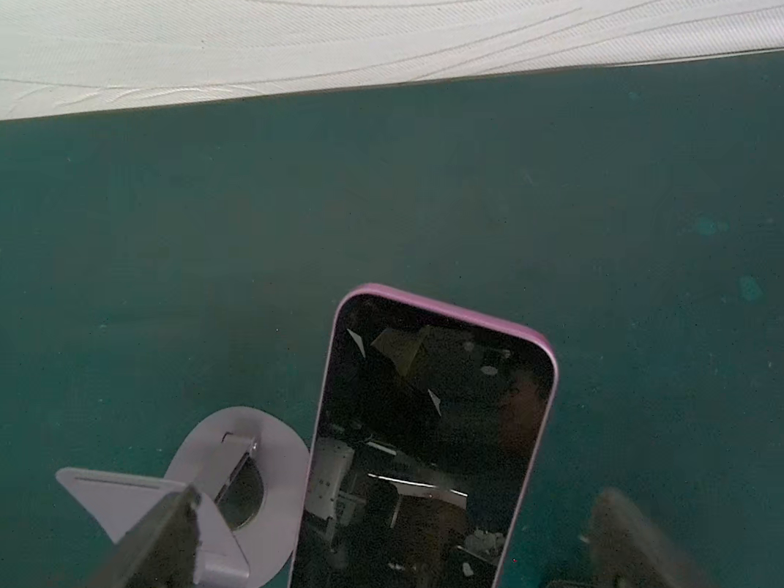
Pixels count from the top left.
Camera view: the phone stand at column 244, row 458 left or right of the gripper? Left.
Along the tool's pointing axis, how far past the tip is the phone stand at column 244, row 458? Approx. 12.1 cm.
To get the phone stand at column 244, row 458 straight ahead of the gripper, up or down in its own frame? Down.
